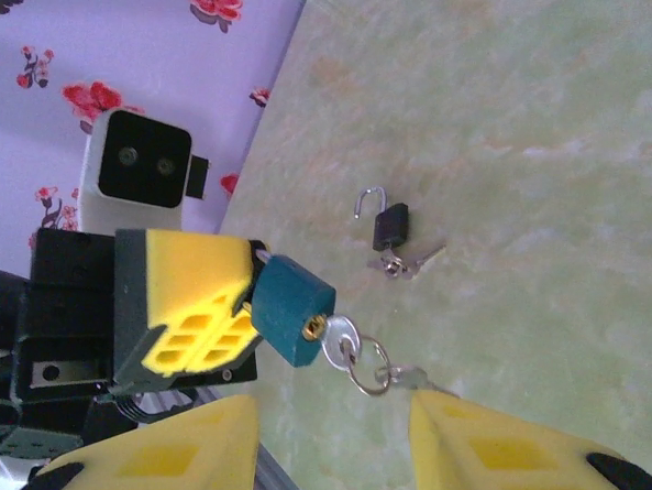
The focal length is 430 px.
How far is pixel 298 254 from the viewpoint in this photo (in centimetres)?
44.2

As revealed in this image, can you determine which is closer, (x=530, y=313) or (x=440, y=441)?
(x=440, y=441)

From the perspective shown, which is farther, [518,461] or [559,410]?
[559,410]

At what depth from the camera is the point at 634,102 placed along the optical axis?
0.686ft

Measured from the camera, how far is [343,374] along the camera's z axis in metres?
0.318

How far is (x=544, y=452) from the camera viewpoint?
0.207 feet

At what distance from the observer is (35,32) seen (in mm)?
628

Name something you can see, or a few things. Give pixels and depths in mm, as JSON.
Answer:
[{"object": "teal padlock", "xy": [288, 311], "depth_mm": 119}, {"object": "key", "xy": [340, 339], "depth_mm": 113}]

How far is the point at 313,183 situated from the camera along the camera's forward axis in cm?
47.0

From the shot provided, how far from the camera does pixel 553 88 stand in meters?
0.252

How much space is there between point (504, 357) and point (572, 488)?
0.177 meters

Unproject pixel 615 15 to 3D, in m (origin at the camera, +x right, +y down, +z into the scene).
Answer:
(0.160, -0.127, 0.235)

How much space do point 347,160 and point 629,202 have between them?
0.268m

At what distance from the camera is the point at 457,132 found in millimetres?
308

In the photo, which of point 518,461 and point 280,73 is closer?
point 518,461

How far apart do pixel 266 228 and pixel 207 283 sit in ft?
1.312

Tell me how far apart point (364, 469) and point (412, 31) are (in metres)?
0.380

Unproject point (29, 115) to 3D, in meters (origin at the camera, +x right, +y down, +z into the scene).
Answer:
(-0.443, -0.194, 0.631)
